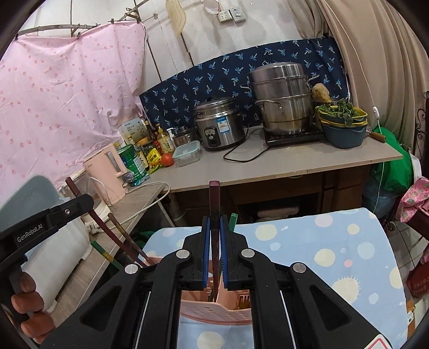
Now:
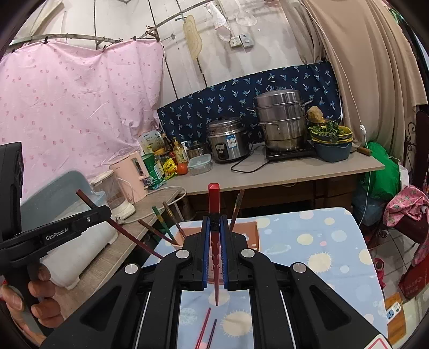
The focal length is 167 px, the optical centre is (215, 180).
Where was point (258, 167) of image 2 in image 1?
[256, 155]
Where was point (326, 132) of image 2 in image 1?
[339, 113]
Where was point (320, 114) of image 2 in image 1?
[326, 92]
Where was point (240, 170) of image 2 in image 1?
[235, 158]
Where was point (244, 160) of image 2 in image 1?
[239, 146]
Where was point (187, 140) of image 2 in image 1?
[173, 126]
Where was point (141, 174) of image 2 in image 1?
[118, 170]
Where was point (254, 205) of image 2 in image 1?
[253, 200]
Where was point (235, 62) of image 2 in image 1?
[225, 38]
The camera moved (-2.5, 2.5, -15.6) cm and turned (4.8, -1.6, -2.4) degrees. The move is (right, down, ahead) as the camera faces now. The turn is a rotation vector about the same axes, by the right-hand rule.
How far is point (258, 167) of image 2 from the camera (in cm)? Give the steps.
Same point in image 1: (256, 155)
Lens distortion: small
Corrected for the turn = (256, 155) rotated by (-4.8, 1.6, 2.4) degrees = (261, 171)
Parallax in y = 171 - 167 = 4 px, too small to triangulate
Depth by eye ~ 86.3 cm
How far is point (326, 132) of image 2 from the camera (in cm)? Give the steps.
Same point in image 1: (339, 113)
Lens distortion: too large to triangulate
Depth by eye ~ 61.9 cm
